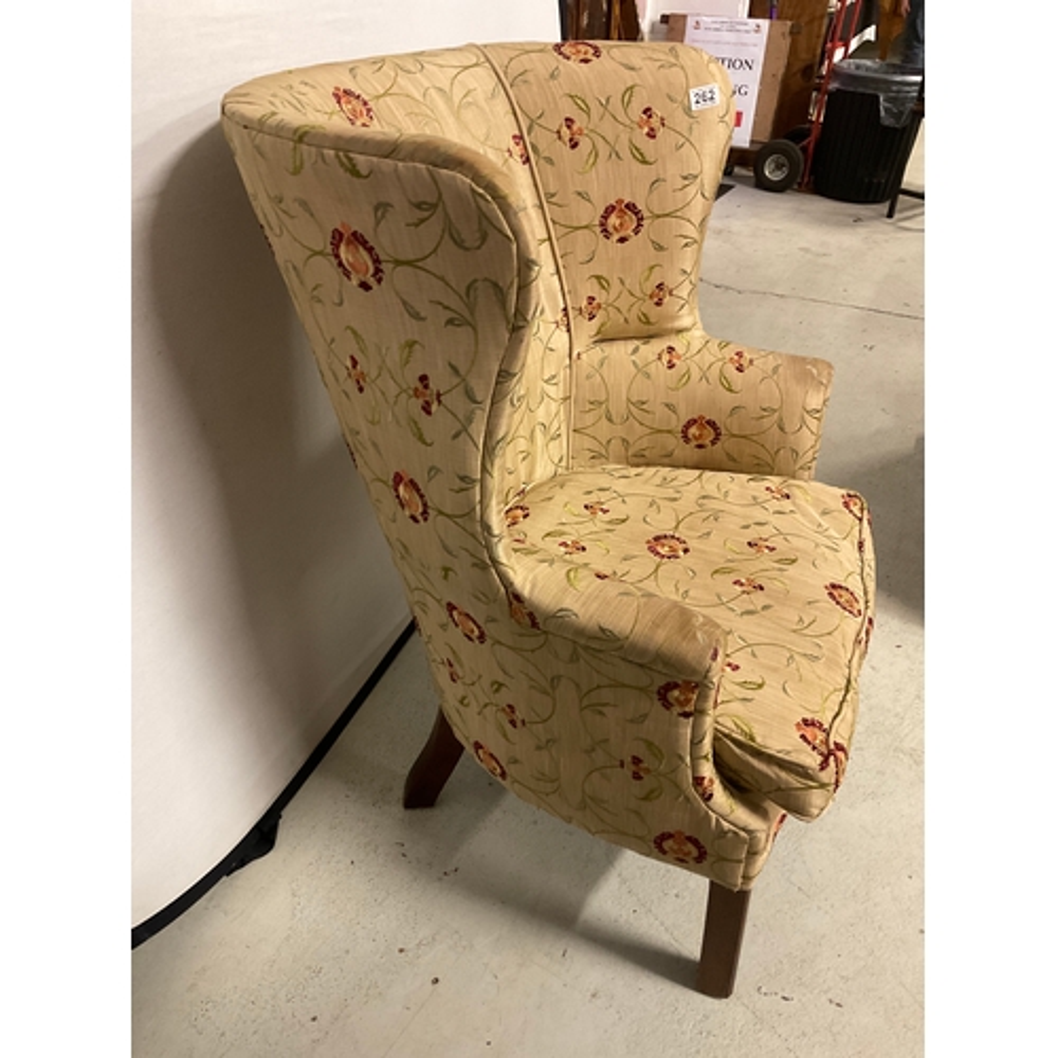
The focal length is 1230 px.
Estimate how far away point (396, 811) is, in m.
1.944
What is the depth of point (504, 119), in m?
1.824
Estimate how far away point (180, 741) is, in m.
1.746
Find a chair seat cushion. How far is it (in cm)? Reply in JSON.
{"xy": [743, 589], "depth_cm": 172.9}
